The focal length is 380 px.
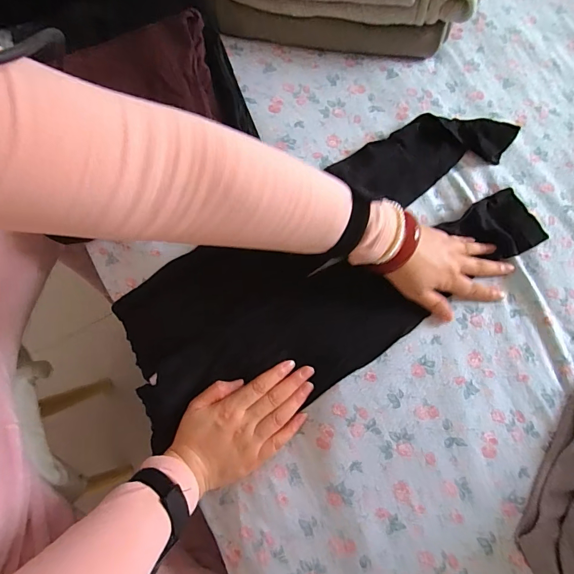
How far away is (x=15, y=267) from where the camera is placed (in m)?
0.45

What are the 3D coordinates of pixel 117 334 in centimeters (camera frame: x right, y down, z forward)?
(-39.4, 11.0, 88.3)

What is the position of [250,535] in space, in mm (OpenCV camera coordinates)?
(-37, 252, 384)

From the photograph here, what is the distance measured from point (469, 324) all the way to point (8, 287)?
53.4 centimetres

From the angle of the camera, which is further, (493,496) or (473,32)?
(473,32)

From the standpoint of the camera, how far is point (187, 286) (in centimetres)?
43.6

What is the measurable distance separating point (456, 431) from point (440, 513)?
0.08 meters

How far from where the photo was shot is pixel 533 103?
51.7 centimetres

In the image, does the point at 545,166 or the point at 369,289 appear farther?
the point at 545,166

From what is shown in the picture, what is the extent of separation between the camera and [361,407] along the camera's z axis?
1.310ft

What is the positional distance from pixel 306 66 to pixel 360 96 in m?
0.08

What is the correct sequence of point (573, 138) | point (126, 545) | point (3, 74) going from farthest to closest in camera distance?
point (573, 138) > point (126, 545) > point (3, 74)

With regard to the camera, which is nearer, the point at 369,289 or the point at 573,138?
the point at 369,289

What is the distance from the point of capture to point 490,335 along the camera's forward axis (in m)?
0.42

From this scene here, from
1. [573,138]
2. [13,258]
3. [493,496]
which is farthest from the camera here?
[573,138]

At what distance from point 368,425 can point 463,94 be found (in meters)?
0.45

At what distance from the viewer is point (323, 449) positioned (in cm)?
39.6

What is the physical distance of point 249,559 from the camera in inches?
15.03

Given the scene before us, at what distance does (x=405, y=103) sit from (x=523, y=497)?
0.47 metres

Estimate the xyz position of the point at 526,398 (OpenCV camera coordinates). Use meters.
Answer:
(0.256, 0.119, 0.407)

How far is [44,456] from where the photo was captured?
0.48 metres

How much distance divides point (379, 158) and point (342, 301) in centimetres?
18.0

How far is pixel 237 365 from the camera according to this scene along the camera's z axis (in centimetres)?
42.2
